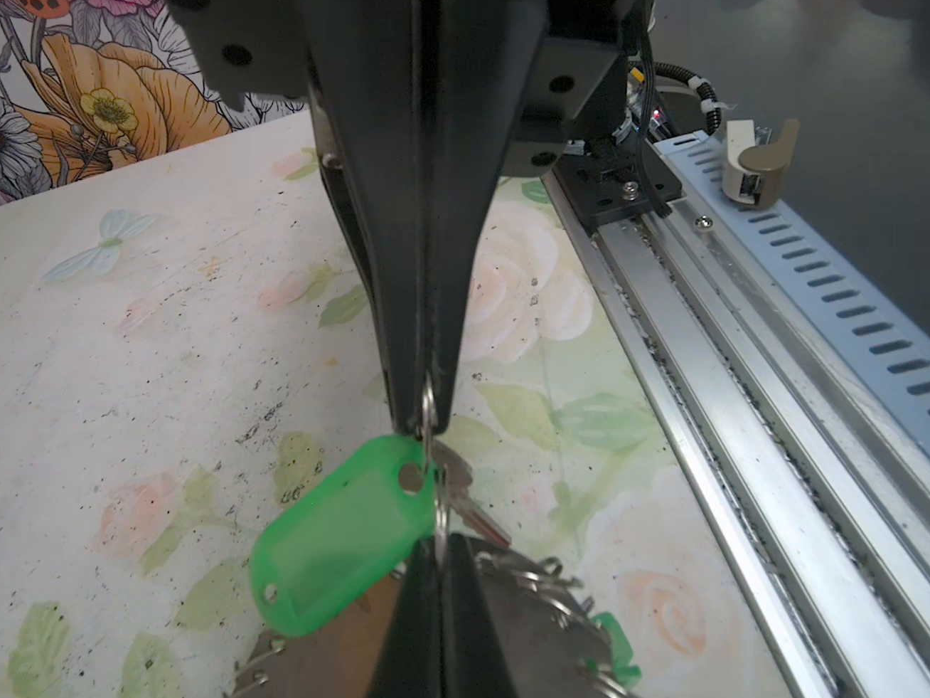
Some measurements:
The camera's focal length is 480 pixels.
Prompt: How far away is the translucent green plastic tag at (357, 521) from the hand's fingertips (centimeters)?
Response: 1.9 cm

